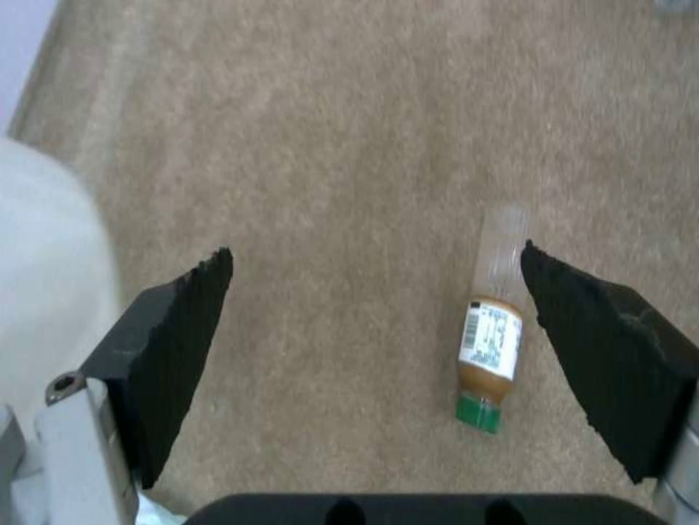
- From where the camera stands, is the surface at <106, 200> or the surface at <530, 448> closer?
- The surface at <530, 448>.
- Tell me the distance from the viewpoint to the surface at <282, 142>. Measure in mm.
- 495 mm.
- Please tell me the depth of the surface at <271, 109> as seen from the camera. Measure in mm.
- 513 mm.
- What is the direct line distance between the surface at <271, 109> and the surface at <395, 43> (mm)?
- 189 mm.
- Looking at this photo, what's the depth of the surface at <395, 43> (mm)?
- 492 mm.
